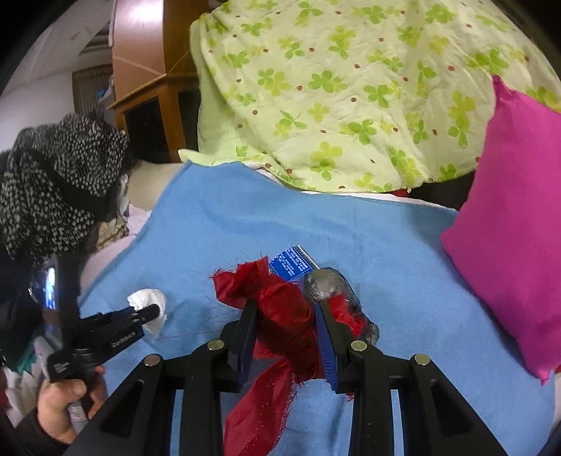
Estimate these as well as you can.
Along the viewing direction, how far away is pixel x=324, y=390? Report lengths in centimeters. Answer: ~19.3 centimeters.
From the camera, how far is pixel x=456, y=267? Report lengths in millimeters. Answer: ~311 millimeters.
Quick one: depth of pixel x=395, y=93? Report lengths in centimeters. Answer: ~53.6 centimeters.
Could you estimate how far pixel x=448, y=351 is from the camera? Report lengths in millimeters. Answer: ~196 millimeters.
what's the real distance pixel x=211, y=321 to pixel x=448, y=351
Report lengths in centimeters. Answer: ~33.0 centimeters.
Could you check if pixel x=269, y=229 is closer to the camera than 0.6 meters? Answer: Yes.
